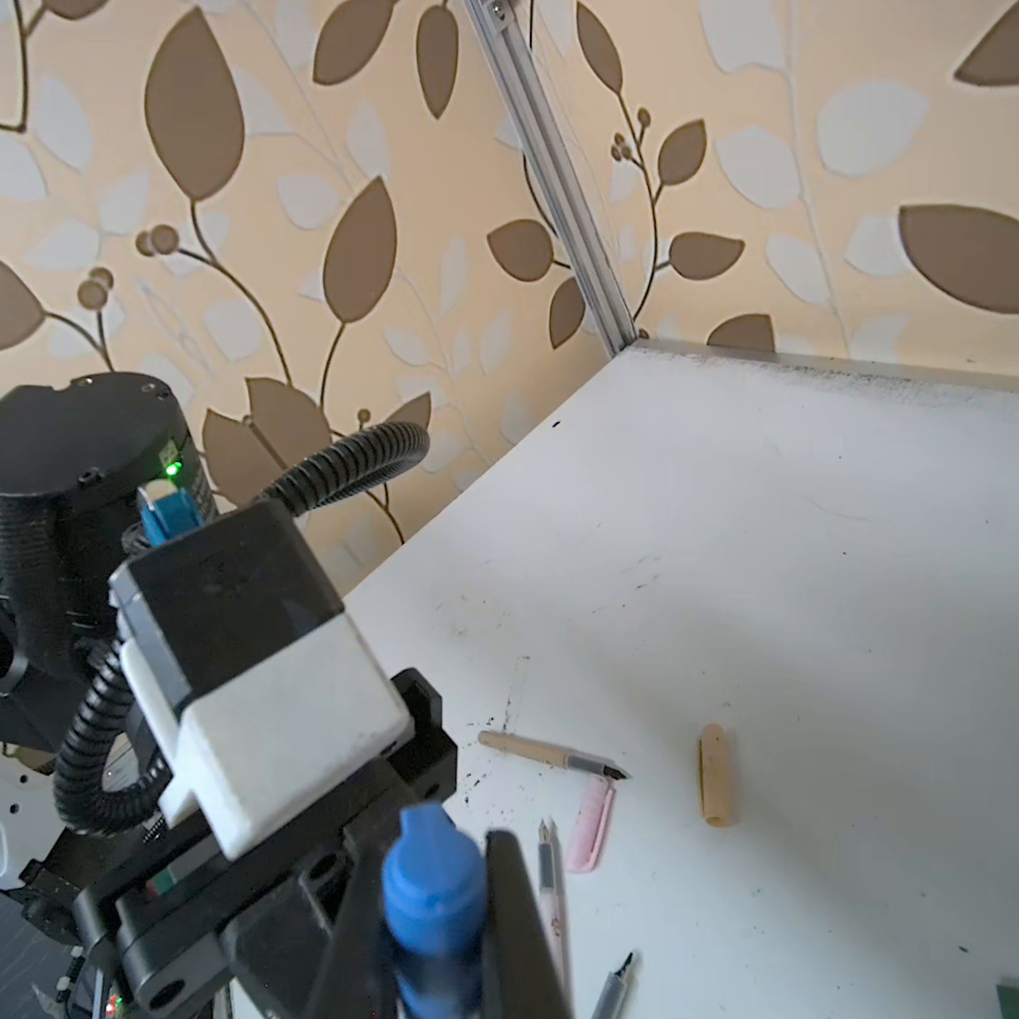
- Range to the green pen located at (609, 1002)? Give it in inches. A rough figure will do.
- Roughly 12 inches
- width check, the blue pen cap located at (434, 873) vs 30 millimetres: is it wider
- No
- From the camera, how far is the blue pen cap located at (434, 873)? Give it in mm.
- Roughly 73 millimetres
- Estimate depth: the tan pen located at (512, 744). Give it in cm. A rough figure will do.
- Roughly 46 centimetres
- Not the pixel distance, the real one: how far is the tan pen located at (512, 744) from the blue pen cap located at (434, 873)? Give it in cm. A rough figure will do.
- Roughly 41 centimetres
